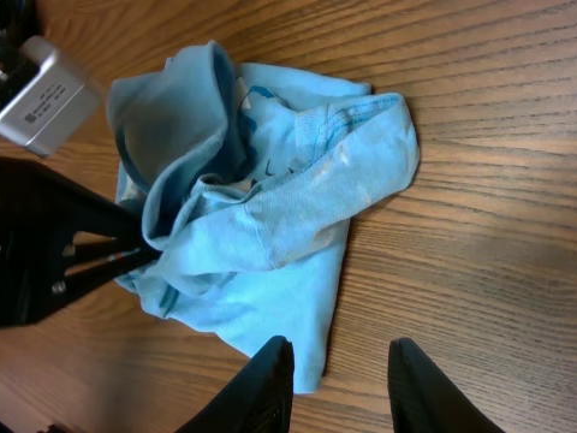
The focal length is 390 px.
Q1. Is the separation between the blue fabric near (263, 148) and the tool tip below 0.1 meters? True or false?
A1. false

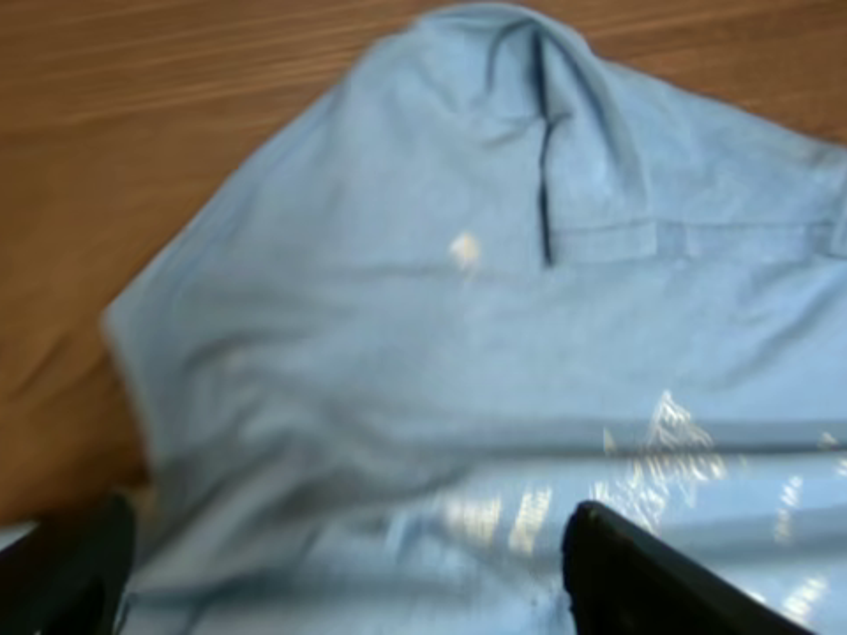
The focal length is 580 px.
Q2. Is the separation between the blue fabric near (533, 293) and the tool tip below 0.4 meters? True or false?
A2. true

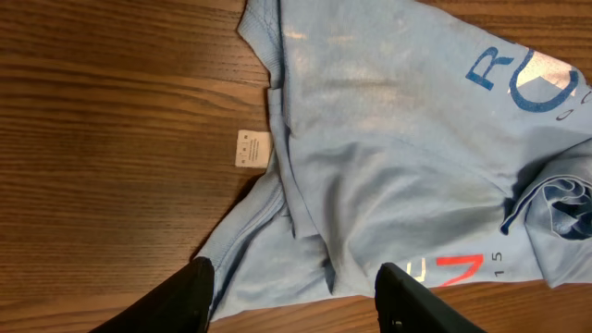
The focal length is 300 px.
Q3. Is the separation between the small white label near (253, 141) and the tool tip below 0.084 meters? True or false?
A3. false

